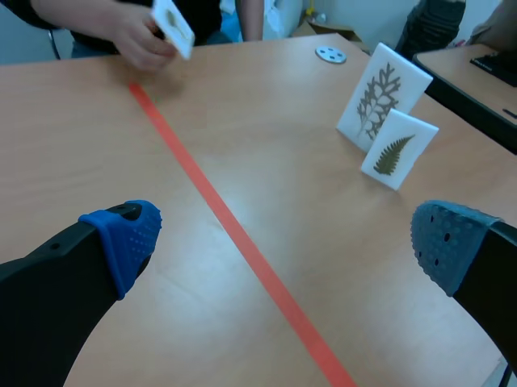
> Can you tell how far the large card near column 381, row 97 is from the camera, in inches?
approximately 18.3 in
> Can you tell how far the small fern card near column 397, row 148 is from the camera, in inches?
approximately 17.4 in
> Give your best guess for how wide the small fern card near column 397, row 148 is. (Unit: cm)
approximately 6.2 cm
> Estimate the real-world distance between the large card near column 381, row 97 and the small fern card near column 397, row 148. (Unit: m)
approximately 0.085 m
